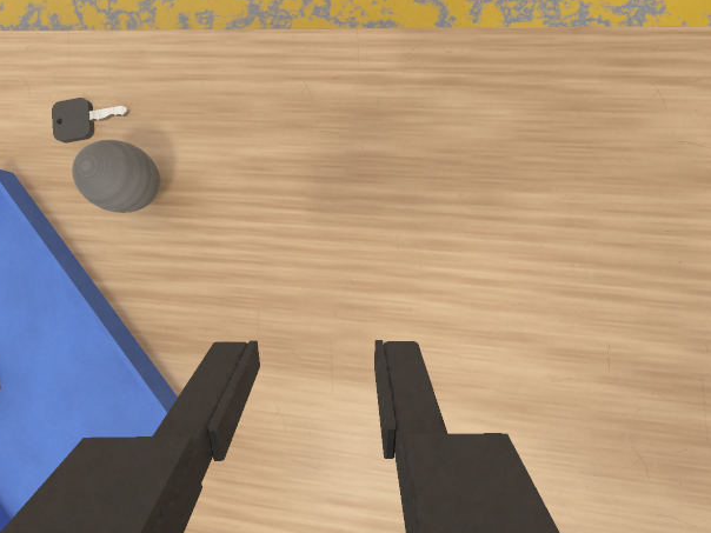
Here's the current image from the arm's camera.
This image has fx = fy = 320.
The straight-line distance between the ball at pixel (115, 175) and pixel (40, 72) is one hundred twenty-eight millimetres.
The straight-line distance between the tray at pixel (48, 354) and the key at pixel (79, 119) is one hundred forty-nine millimetres.
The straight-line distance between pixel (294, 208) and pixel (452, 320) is one hundred eleven millimetres.
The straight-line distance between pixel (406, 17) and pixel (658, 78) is eight hundred forty-six millimetres.
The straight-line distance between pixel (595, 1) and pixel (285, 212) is one thousand forty-two millimetres.
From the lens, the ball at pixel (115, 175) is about one hundred sixty-six millimetres away.
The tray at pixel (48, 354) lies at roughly two hundred four millimetres from the camera.
